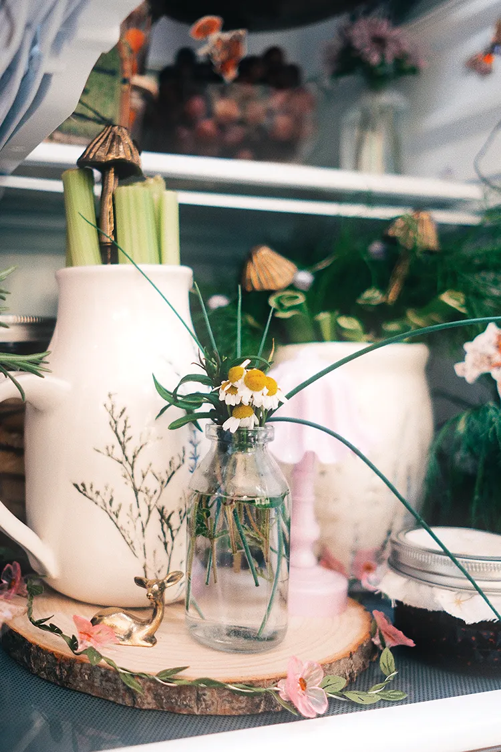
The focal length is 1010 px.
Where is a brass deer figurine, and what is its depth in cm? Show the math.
Location: (133, 621)
Edges: (116, 636), (182, 572)
Size in the image = sqrt((182 - 116)^2 + (636 - 572)^2) = 92 px
True size: about 4.6 cm
Depth = focal length * true size / size in the image = 1010 * 4.6 / 92 = 50.5 cm
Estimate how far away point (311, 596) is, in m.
0.549
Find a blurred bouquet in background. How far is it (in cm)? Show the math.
Location: (373, 52)
Edges: (328, 47), (423, 59)
Size in the image = sqrt((423 - 328)^2 + (59 - 47)^2) = 96 px
True size: about 7.2 cm
Depth = focal length * true size / size in the image = 1010 * 7.2 / 96 = 75.8 cm
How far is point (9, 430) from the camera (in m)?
0.601
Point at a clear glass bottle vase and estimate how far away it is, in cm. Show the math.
Location: (238, 543)
Edges: (236, 650), (240, 428)
Size in the image = sqrt((240 - 236)^2 + (650 - 428)^2) = 222 px
True size: about 11.1 cm
Depth = focal length * true size / size in the image = 1010 * 11.1 / 222 = 50.5 cm
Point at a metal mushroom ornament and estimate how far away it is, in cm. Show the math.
Location: (111, 169)
Edges: (105, 263), (114, 126)
Size in the image = sqrt((114 - 105)^2 + (263 - 126)^2) = 137 px
True size: about 7.6 cm
Depth = focal length * true size / size in the image = 1010 * 7.6 / 137 = 56.0 cm
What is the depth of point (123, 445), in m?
0.530
